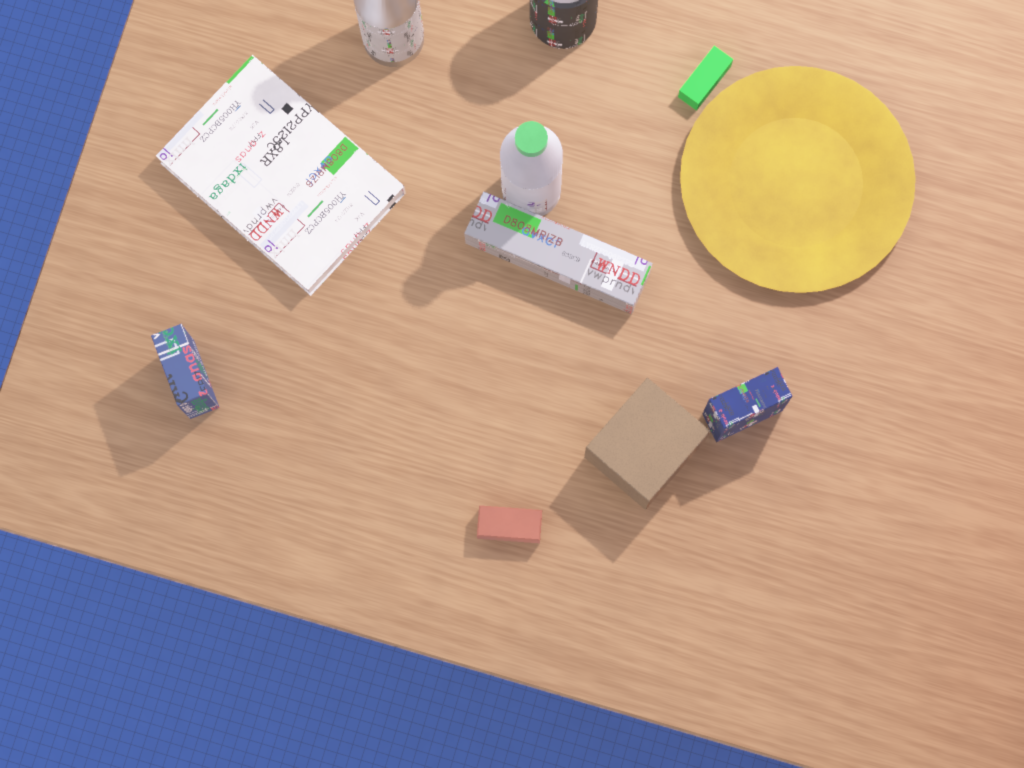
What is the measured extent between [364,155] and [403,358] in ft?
0.662

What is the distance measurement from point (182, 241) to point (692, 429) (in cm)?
53.4

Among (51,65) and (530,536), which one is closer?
(530,536)

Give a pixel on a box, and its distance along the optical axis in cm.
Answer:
(185,371), 197.5 cm

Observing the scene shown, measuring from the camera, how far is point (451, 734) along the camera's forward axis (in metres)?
2.620

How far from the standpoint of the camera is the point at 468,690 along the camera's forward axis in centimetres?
263.0

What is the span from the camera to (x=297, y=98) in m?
2.077

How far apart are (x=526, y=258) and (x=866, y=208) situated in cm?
33.9

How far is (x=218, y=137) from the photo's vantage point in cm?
207.0

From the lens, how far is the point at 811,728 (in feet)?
6.520

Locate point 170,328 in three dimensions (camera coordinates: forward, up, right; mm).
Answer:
(1982, 52, -319)

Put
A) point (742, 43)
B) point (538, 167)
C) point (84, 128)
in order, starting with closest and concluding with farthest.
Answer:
1. point (538, 167)
2. point (742, 43)
3. point (84, 128)

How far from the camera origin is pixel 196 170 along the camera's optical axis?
2.064m

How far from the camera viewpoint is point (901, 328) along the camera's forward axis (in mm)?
2056

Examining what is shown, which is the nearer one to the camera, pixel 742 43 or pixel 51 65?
pixel 742 43

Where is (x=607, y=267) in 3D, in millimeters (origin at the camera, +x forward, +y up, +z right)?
(2028, 111, 91)

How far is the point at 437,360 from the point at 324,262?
5.68 inches

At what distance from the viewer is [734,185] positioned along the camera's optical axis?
6.822ft
